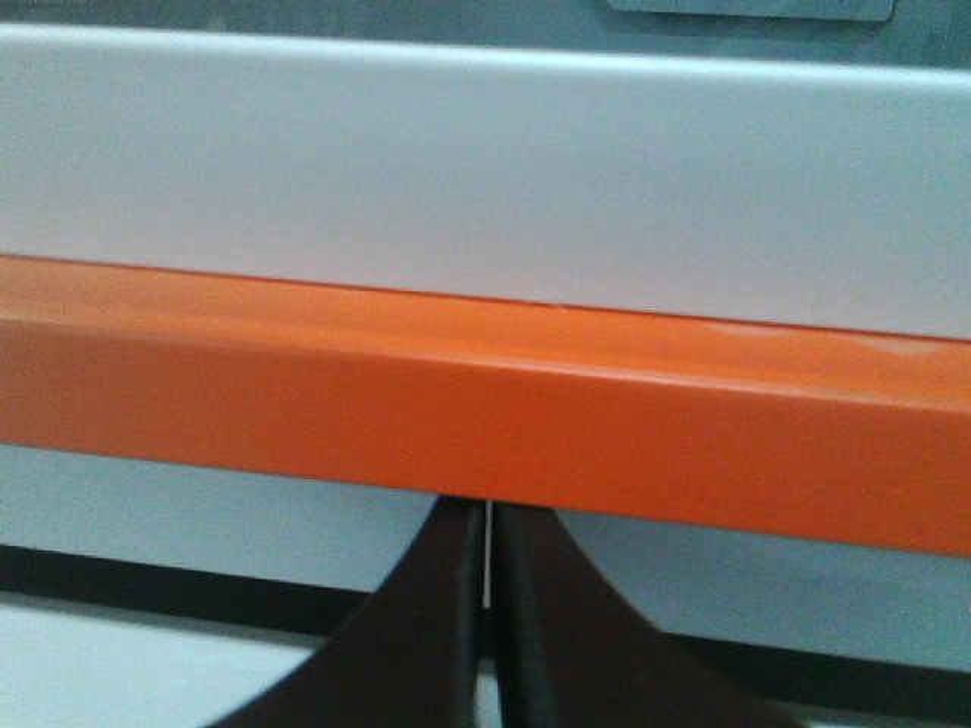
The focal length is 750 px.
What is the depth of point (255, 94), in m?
0.11
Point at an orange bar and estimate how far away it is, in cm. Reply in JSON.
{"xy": [810, 433], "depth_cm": 9.7}
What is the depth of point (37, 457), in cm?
16.7
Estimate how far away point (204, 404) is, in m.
0.11
